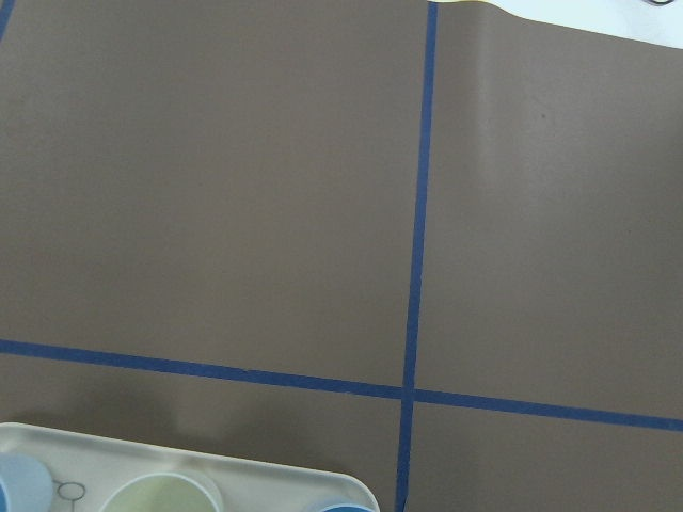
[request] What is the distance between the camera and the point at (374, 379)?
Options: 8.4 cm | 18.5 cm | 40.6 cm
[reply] 40.6 cm
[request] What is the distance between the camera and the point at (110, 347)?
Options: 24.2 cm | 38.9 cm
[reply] 38.9 cm
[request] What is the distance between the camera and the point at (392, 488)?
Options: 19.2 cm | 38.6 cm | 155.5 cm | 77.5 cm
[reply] 38.6 cm
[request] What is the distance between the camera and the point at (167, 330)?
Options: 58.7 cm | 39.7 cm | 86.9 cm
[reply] 39.7 cm
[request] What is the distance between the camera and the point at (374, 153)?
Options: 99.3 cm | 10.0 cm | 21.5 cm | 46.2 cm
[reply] 46.2 cm
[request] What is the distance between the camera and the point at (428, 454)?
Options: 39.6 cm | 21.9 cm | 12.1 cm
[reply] 39.6 cm
